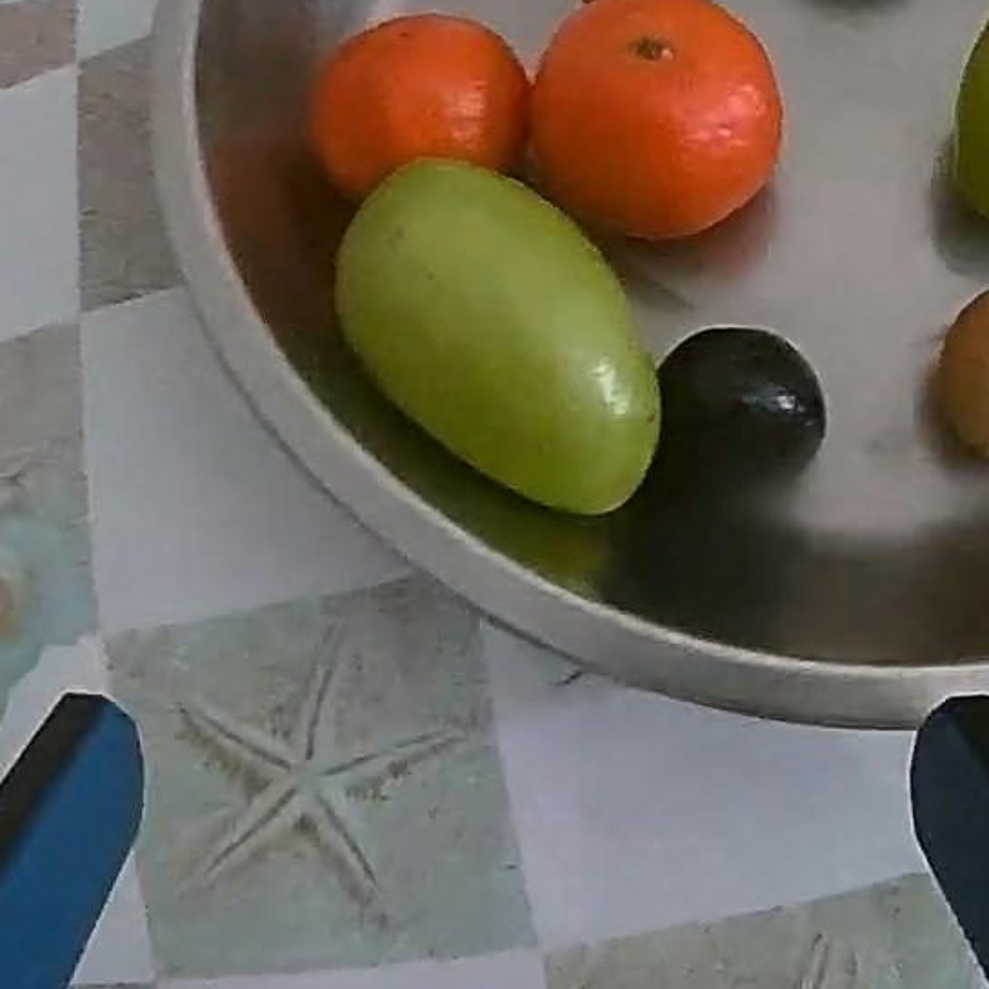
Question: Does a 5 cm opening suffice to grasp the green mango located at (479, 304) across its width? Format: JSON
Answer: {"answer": true}

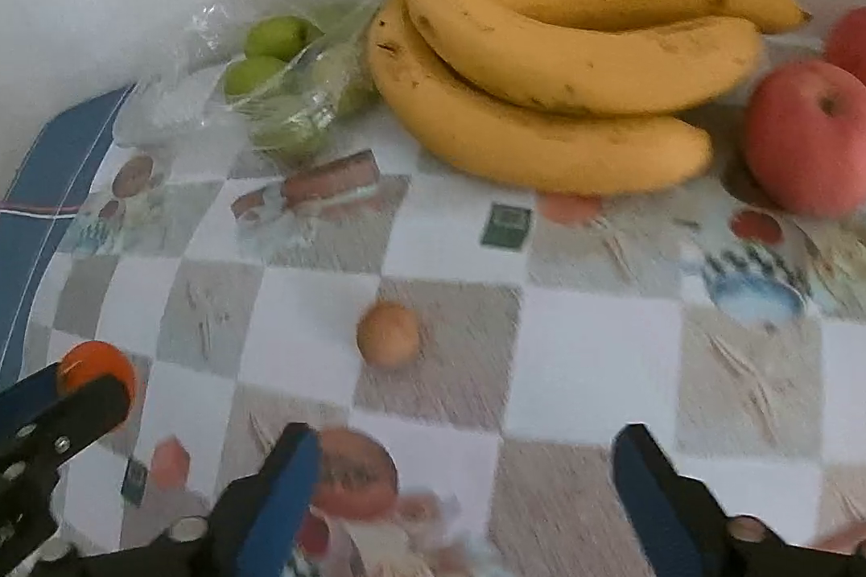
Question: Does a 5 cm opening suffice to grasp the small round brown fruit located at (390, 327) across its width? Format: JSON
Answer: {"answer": true}

